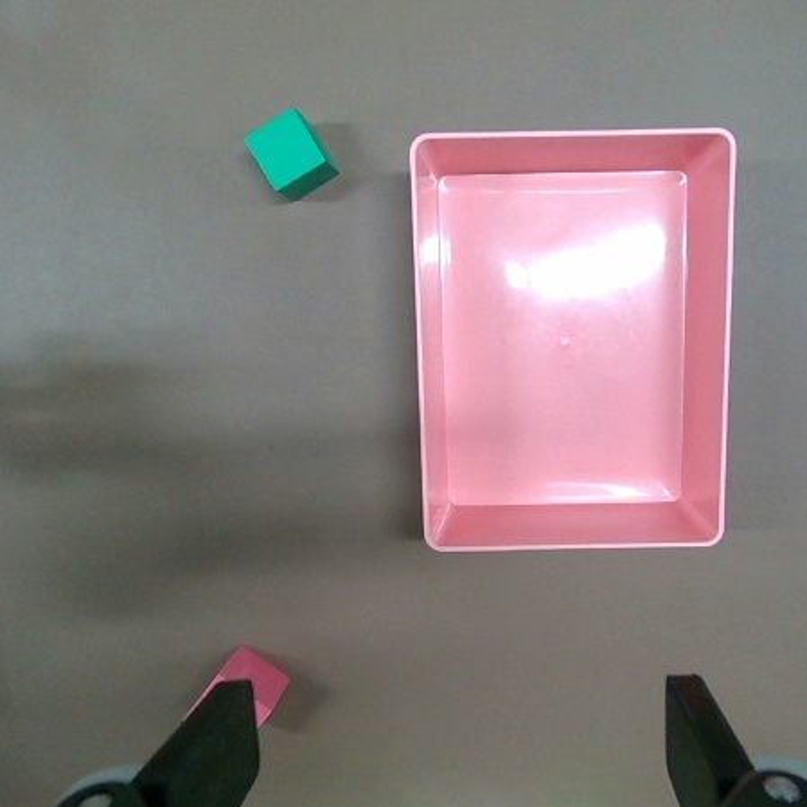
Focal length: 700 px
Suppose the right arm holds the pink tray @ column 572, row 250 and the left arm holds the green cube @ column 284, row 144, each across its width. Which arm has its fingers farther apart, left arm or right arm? right arm
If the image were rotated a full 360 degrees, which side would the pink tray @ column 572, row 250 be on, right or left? right
